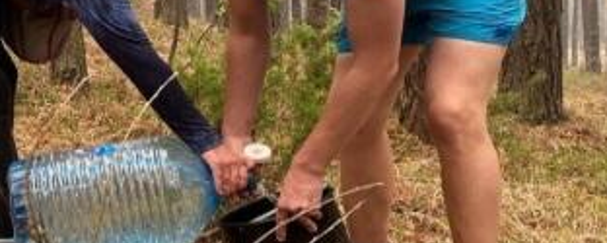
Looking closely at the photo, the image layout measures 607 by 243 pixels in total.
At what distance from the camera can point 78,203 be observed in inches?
125

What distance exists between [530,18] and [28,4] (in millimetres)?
5642

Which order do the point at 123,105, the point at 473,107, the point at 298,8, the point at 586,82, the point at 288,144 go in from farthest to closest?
the point at 298,8 → the point at 586,82 → the point at 123,105 → the point at 288,144 → the point at 473,107

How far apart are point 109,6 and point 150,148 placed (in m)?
0.63

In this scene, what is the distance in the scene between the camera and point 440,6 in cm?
289

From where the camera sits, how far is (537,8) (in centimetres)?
801

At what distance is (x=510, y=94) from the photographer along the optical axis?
6.76 metres

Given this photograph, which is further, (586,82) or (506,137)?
(586,82)

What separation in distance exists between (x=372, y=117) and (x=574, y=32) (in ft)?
117

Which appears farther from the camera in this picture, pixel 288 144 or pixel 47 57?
pixel 288 144

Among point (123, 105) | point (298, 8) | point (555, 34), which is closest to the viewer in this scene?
point (123, 105)

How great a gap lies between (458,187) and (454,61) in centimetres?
36

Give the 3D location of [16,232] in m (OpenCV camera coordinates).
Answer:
(-0.85, 0.33, 2.97)

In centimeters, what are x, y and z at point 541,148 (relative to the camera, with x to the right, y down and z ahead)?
(161, 18, 714)

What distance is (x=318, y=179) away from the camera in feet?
8.91

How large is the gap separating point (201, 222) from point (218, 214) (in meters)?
0.10

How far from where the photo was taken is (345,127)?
265 cm

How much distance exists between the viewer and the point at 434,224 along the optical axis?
14.6ft

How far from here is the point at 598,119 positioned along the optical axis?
978 centimetres

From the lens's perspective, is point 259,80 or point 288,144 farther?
point 288,144

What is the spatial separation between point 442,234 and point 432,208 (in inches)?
12.9

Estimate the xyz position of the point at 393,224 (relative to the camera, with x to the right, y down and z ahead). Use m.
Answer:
(0.37, 0.43, 4.36)

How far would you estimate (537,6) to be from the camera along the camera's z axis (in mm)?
7999
